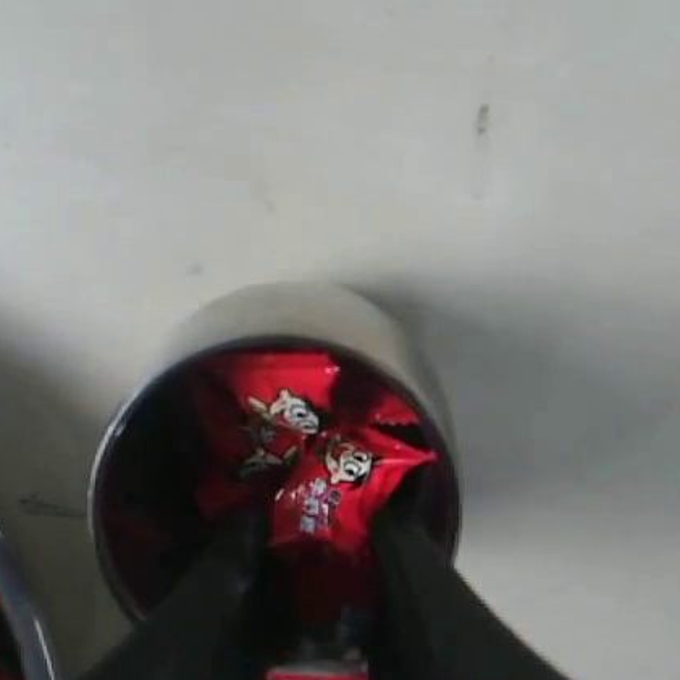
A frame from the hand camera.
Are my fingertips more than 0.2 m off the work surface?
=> No
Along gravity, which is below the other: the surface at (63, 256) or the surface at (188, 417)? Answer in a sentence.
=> The surface at (63, 256) is lower.
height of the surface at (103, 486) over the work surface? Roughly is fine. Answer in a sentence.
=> It's 0.08 m up.
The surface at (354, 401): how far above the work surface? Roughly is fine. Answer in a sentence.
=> Its height is 0.06 m.
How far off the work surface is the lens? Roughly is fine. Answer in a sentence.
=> It's 0.21 m up.
